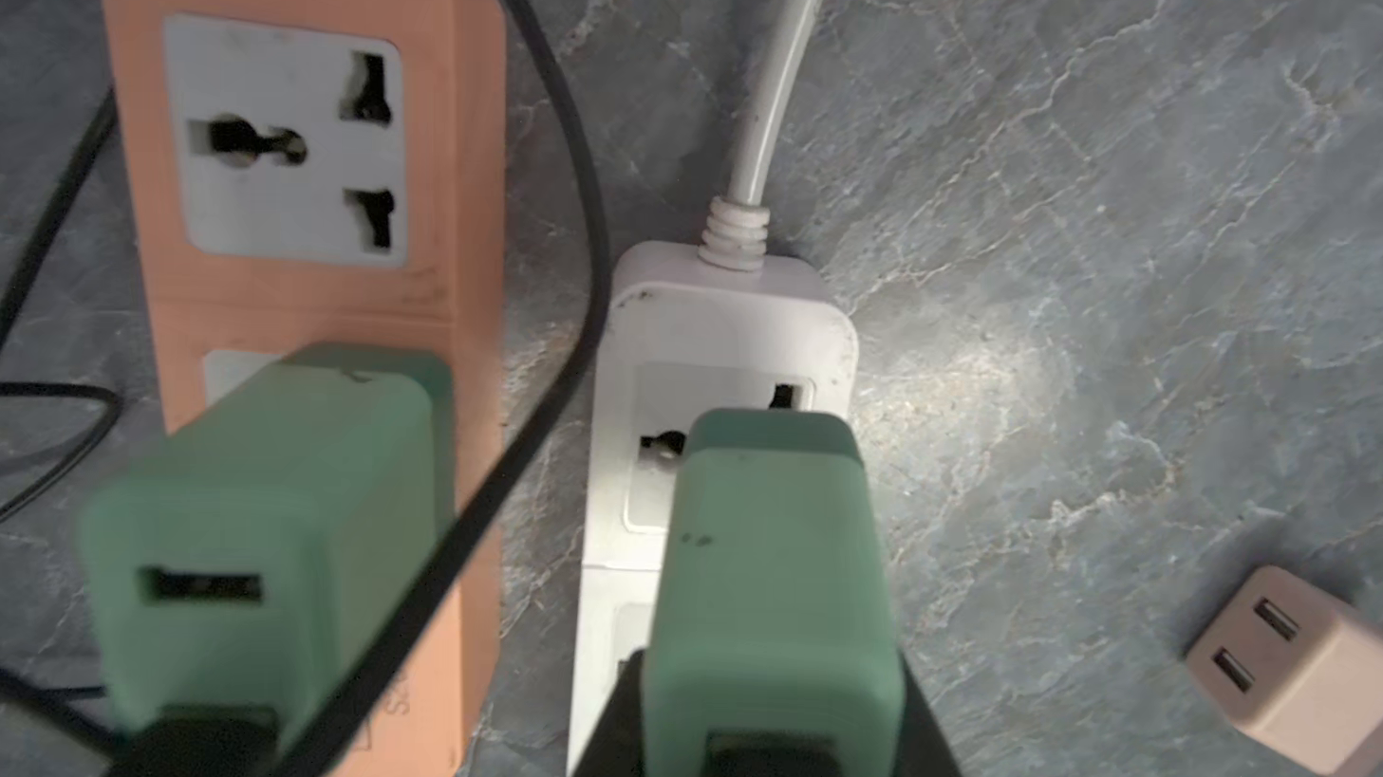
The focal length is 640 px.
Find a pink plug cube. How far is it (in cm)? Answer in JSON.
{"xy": [1316, 675], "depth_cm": 16.6}
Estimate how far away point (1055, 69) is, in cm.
13.9
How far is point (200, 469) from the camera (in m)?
0.07
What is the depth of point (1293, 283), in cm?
16.0
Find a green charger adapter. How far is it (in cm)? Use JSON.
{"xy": [772, 545], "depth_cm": 7.2}
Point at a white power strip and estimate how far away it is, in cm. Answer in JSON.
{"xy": [715, 342], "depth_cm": 11.7}
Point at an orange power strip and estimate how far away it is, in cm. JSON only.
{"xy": [300, 55], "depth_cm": 9.6}
